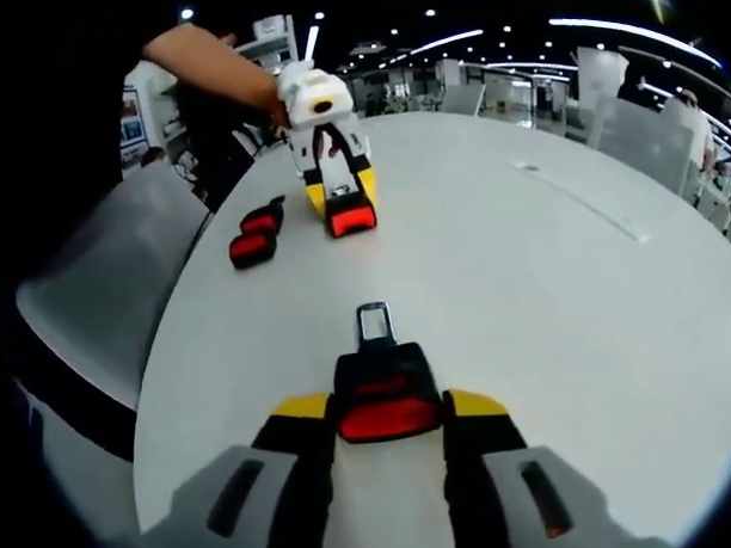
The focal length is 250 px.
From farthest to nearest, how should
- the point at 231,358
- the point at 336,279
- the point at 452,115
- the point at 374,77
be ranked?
the point at 374,77, the point at 452,115, the point at 336,279, the point at 231,358

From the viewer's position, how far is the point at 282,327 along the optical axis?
0.603 ft

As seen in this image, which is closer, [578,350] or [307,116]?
[578,350]

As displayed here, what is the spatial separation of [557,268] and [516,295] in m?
0.060

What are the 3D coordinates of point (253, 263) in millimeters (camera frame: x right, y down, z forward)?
(-122, -12, 257)

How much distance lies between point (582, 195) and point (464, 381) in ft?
1.226

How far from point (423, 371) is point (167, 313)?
0.292 metres

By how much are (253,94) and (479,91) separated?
1429 mm

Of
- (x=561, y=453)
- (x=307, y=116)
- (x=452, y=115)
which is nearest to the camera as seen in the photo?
(x=561, y=453)

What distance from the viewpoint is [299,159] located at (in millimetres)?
283

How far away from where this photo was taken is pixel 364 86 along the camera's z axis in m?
5.386

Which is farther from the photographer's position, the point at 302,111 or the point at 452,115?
the point at 452,115

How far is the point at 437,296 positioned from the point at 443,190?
0.206 m

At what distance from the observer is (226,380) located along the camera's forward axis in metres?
0.153

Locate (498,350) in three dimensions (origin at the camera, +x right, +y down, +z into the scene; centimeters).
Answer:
(8.2, 4.7, 13.5)

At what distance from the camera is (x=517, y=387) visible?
0.113m

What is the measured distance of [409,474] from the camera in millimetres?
92

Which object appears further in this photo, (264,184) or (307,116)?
(264,184)

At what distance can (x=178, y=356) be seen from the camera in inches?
6.97

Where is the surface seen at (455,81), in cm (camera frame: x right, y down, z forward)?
(214.8, -485.2, 463.9)

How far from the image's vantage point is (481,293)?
0.173 meters

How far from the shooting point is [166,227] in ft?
1.090
